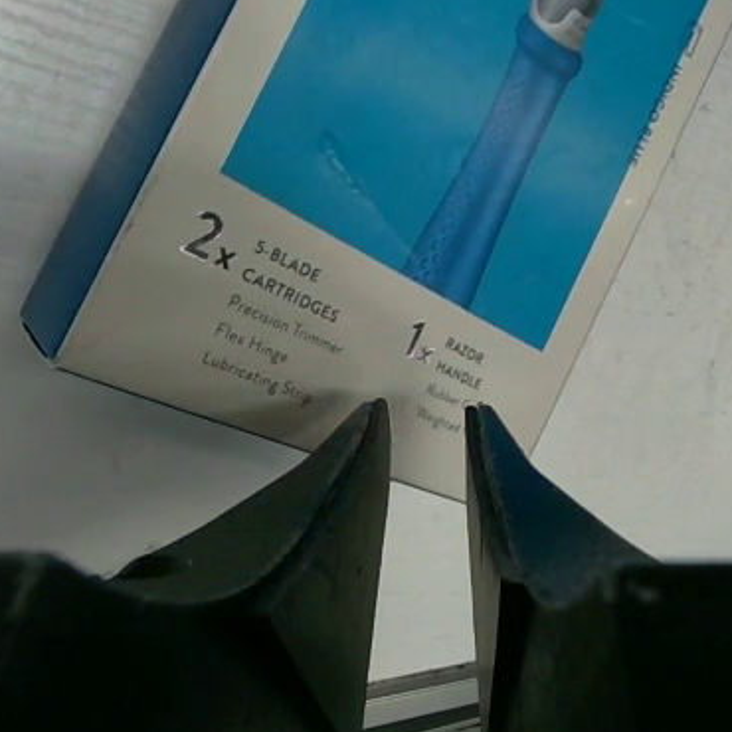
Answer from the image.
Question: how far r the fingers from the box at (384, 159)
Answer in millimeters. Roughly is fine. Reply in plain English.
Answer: Around 50 mm to the box.

